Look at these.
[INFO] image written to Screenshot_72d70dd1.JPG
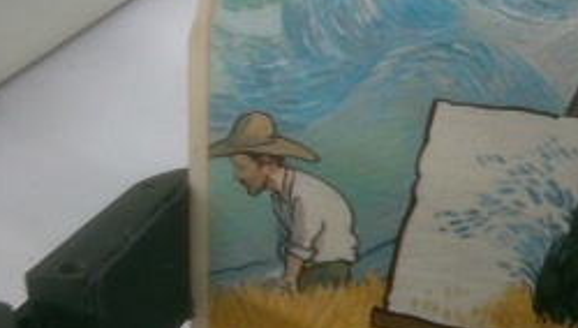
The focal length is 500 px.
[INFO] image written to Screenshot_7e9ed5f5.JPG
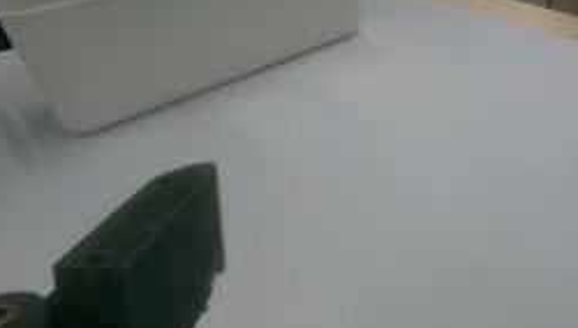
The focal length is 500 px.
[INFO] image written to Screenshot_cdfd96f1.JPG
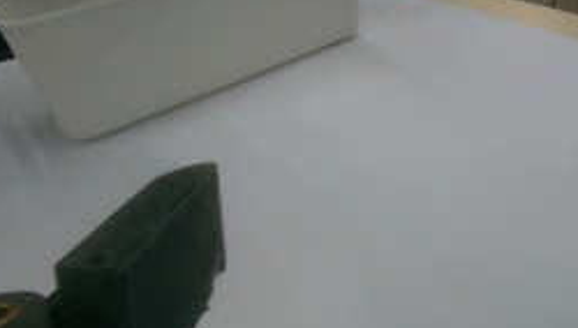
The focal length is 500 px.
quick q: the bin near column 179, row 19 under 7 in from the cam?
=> no
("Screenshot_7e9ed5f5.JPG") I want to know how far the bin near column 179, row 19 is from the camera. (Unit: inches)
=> approximately 14.6 in
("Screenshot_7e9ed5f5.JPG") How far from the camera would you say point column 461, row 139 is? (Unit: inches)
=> approximately 12.4 in
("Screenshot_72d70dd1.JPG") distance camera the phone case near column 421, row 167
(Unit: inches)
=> approximately 2.8 in
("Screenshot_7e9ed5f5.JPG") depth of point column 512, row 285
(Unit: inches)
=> approximately 8.7 in
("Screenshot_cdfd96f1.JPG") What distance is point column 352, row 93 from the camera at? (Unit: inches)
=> approximately 15.1 in
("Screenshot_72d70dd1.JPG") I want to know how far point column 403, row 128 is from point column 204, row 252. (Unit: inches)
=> approximately 1.5 in
